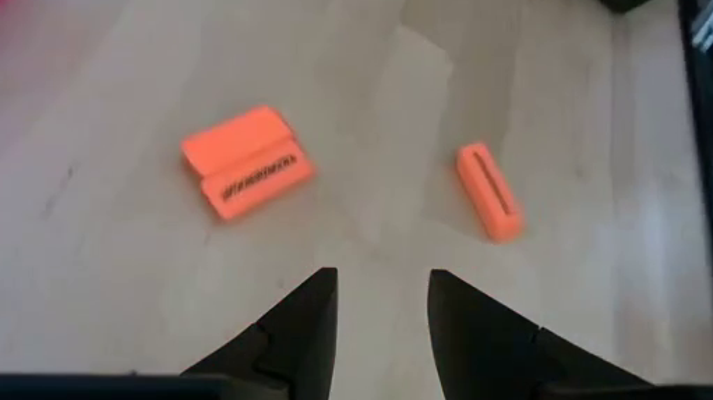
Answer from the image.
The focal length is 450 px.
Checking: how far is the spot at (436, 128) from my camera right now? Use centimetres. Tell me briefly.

28.3 cm or so.

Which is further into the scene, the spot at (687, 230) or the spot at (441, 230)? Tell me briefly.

The spot at (687, 230) sits farther back.

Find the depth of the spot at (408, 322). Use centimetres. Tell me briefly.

Maybe 22.3 cm.

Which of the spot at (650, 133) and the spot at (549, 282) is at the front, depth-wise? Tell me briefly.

Should be the spot at (549, 282).

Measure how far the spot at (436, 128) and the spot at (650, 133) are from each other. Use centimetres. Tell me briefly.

They're about 21.3 cm apart.

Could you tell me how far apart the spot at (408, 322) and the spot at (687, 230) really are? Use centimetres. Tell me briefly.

About 25.4 cm, straight-line.

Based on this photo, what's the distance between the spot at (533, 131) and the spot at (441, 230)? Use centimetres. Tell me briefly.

Approximately 11.9 cm.

